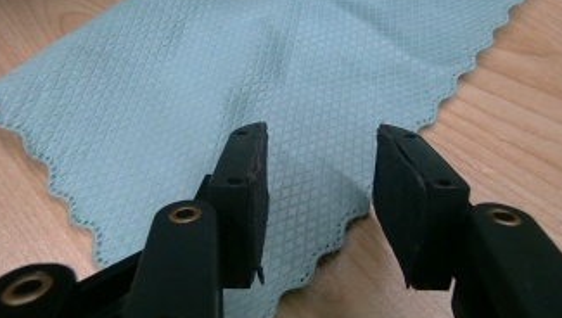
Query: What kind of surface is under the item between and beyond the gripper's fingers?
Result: A light wood-grain surface
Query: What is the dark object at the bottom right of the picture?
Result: It is one of the gripper's black fingers.
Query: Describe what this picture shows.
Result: A black two-fingered gripper is held open over a light blue textured cloth with scalloped edges, lying on a wood-grain surface.
Query: Tell me: pixel (398,232) or pixel (331,106), which is nearer the camera?
Result: pixel (398,232)
Query: Please estimate how far pixel (320,120) lies from the cloth at (272,57).
Result: approx. 1.3 inches
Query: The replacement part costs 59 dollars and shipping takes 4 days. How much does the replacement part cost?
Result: 59 dollars
